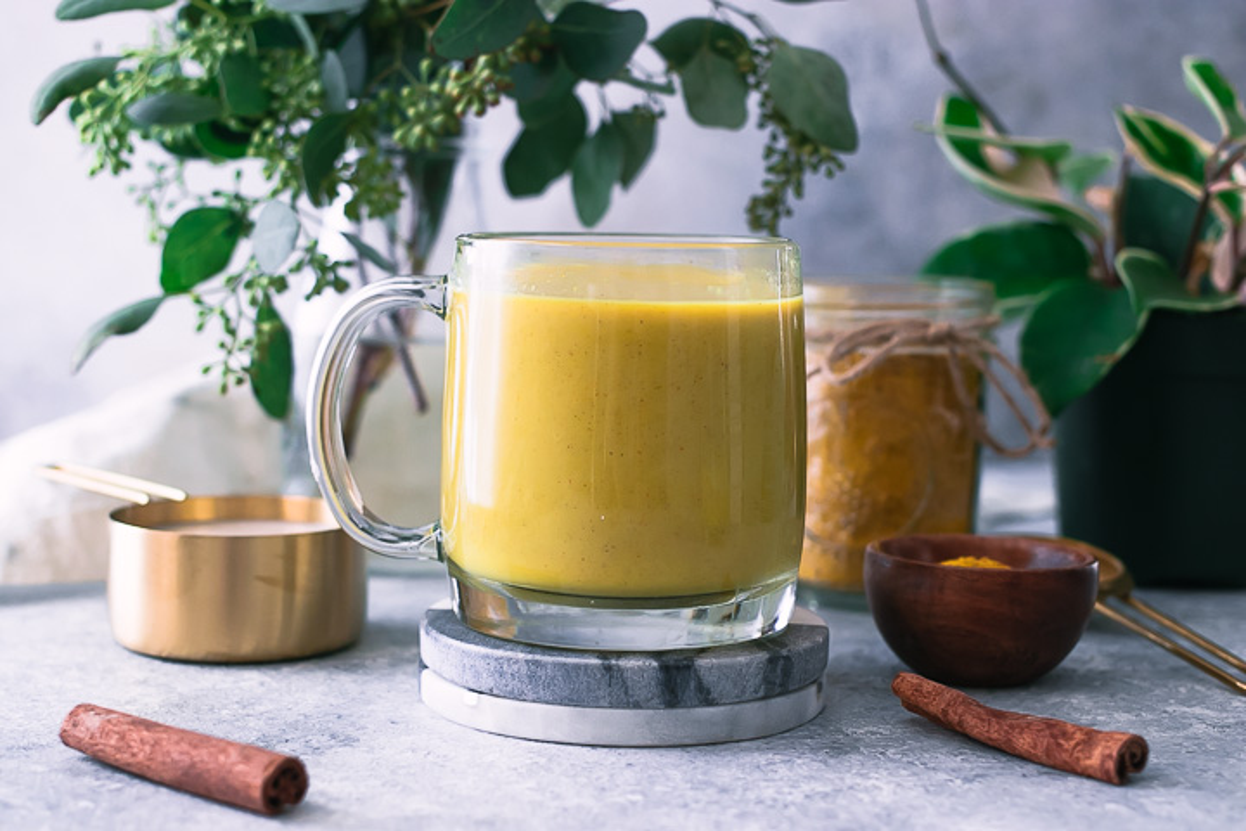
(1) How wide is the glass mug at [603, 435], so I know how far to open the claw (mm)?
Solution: 124
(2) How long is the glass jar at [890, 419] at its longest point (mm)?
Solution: 98
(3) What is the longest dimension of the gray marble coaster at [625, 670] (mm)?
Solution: 98
